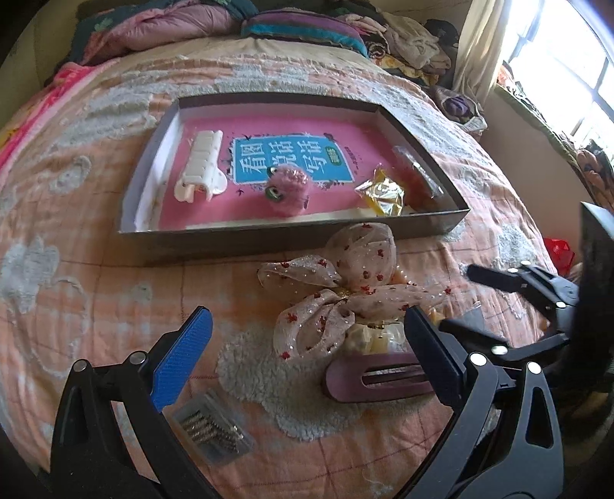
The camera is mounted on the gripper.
Query: What's the camera's distance to the point at (281,385)?
Result: Maybe 129 millimeters.
Query: Measure the point at (146,385) to the point at (281,385), straight line.
Result: It comes to 94 millimeters.
Query: Which is closest to the camera between the point at (411,287) and the point at (381,114)?
Result: That's the point at (411,287).
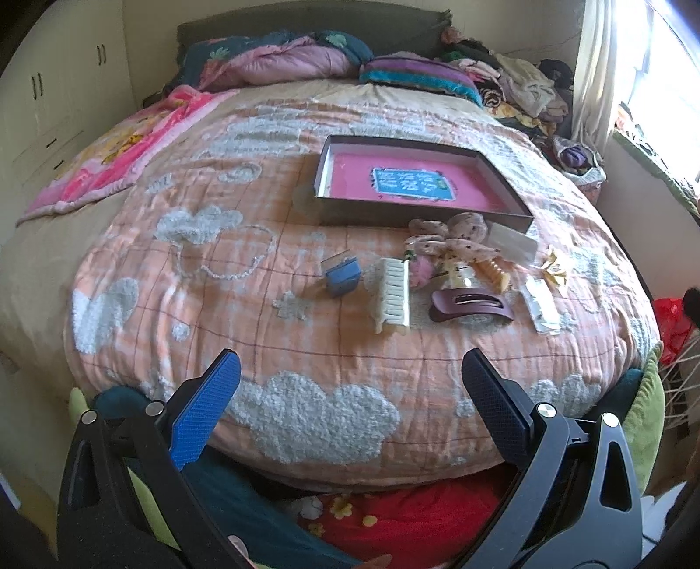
Query: What's the camera's distance to the point at (445,446)?
Result: Maybe 206 millimeters.
Query: Measure the point at (445,446) to the point at (498,266), straight line.
Result: It comes to 219 millimeters.
Query: Which is closest to the camera between the point at (415,197) and the point at (407,374)?
Result: That's the point at (407,374).
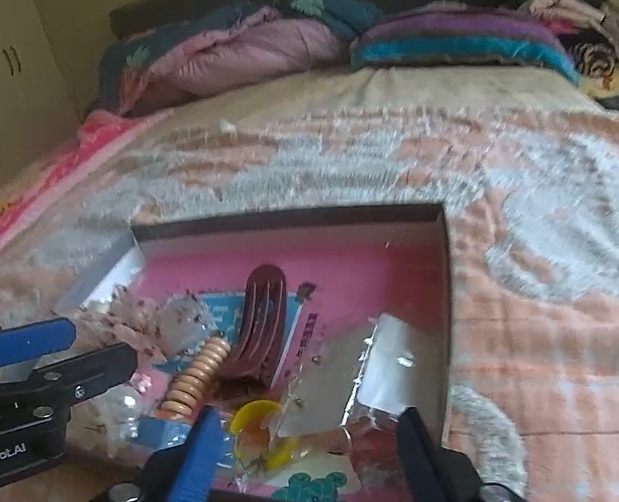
Query: What's the camera's distance to the point at (54,177)?
Result: Maybe 828 millimeters.
Query: Measure the point at (27,387) to the point at (176,209), straight line.
Result: It comes to 383 millimeters.
Query: Which is closest to the camera between the point at (57,72) and the point at (534,381)?
Result: That's the point at (534,381).
